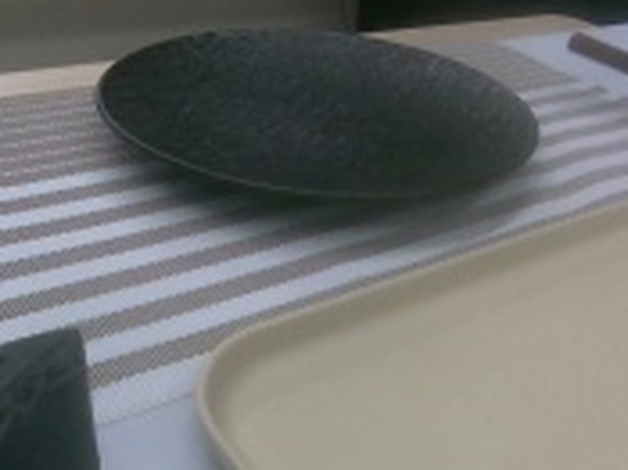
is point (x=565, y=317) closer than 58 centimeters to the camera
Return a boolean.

True

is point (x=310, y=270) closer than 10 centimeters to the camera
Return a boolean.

False

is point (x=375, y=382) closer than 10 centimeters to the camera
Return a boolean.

False

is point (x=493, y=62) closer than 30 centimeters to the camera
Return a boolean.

False

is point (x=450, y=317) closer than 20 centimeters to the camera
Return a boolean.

False

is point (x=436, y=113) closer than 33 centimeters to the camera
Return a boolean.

False

